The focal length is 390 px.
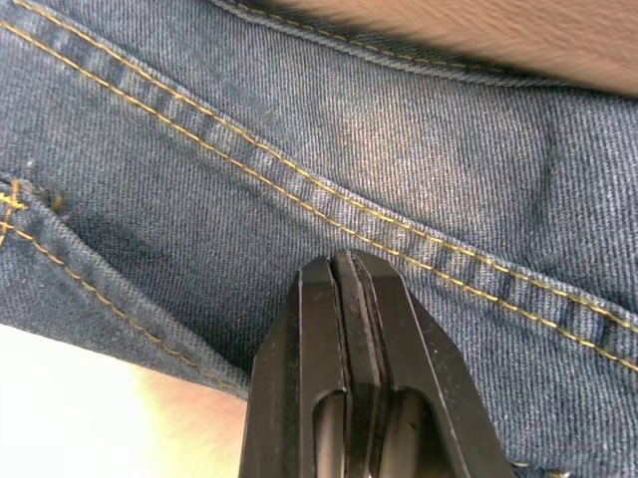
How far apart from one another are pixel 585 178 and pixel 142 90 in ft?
0.369

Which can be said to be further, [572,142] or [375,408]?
[572,142]

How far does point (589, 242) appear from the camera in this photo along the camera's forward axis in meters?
0.088

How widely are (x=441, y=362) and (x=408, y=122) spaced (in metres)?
0.063

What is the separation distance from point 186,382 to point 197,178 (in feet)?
0.176

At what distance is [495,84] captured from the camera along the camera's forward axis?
3.86 inches

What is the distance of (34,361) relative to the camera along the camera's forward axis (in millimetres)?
101

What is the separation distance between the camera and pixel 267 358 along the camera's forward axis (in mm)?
63

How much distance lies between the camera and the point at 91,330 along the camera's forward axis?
9.7cm

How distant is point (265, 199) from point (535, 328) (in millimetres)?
72

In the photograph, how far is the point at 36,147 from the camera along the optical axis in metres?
0.097

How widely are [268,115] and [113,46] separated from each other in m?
0.044

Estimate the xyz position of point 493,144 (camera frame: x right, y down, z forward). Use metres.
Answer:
(0.044, -0.023, 0.098)

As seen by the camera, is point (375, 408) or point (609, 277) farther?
point (609, 277)

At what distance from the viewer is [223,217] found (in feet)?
0.326

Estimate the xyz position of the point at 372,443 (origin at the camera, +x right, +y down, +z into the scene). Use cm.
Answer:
(0.9, 3.4, 6.3)

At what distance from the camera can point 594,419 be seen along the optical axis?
0.082 metres

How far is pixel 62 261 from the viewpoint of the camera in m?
0.092

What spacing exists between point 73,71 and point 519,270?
123 mm

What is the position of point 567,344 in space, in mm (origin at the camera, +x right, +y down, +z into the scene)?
(57, 25, 87)
